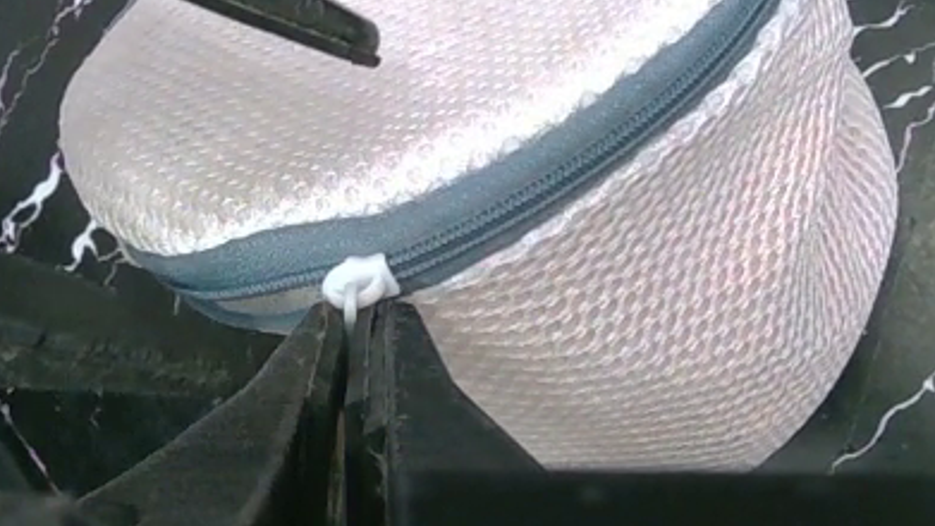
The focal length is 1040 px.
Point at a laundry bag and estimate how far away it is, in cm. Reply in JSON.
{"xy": [596, 173], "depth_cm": 14.4}
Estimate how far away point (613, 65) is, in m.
0.14
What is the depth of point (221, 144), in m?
0.16
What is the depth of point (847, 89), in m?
0.18
